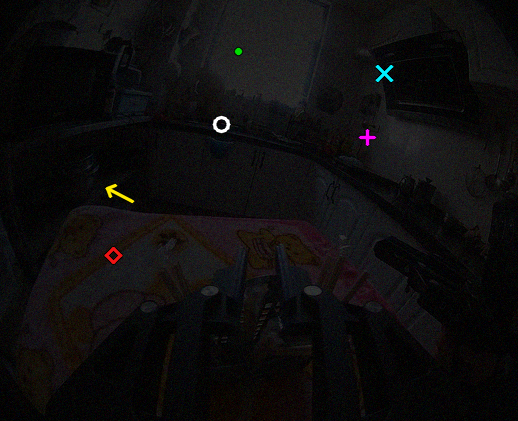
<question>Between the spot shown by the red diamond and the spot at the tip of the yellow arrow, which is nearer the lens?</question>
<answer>The spot shown by the red diamond</answer>
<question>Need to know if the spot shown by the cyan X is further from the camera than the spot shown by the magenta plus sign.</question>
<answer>Nope</answer>
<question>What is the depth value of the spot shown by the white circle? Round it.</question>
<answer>171 centimeters</answer>
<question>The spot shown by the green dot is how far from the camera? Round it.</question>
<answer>160 centimeters</answer>
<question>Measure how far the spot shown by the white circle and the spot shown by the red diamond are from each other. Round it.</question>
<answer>162 centimeters</answer>
